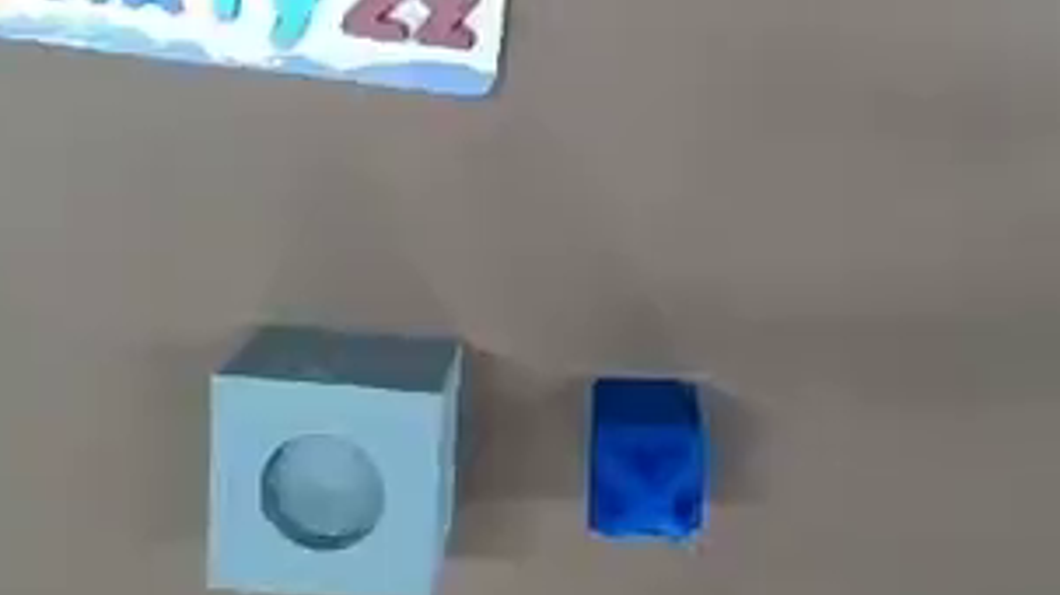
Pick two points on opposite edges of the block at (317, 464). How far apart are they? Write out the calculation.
Actual size: about 9.5 cm
Edge pixels: (212, 457), (453, 475)
Size in pixels = sqrt((453 - 212)^2 + (475 - 457)^2) = 242 px
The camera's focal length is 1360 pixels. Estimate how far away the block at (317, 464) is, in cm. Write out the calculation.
Depth = focal length * actual size / size in pixels = 1360 * 9.5 / 242 = 53.4 cm
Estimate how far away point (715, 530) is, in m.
0.62
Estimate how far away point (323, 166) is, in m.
0.59
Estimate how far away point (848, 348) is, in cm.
60.1
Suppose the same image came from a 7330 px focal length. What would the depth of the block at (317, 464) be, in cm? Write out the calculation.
Depth = focal length * actual size / size in pixels = 7330 * 9.5 / 242 = 287.7 cm
